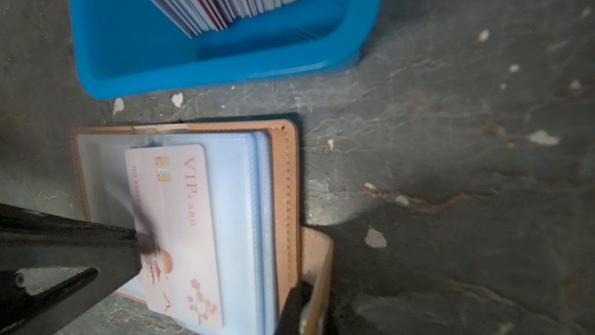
If the gripper must avoid moving toward the pale-pink credit card at pixel (165, 170), should it shift left or right in the camera image?
(a) left
(b) right
Answer:
(b)
Scanning this image right to left, as in Arabic, would you reach the blue tray at pixel (136, 55) before or after the centre?
(a) before
(b) after
Answer:
(b)
Would turning the camera right reduce the error in centring the blue tray at pixel (136, 55)?
(a) yes
(b) no
Answer:
(b)
